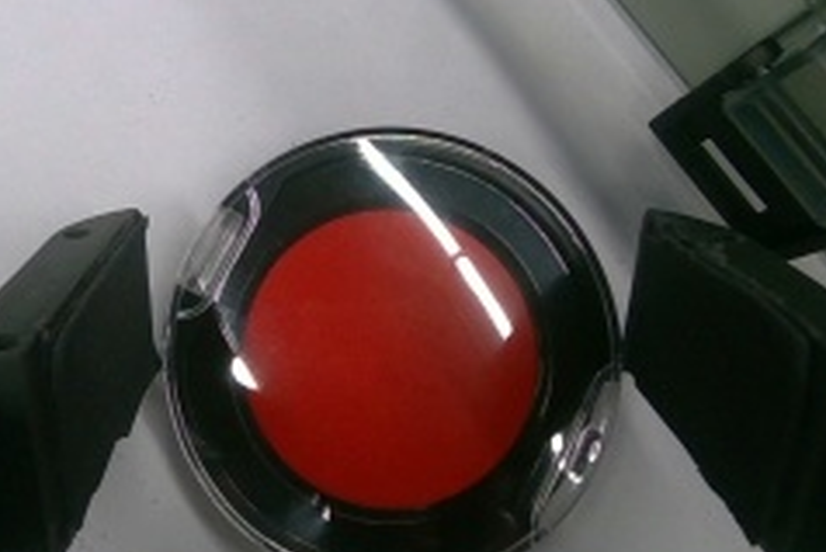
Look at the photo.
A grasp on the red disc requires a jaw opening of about 4.0 centimetres.
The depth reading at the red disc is 10.2 centimetres.
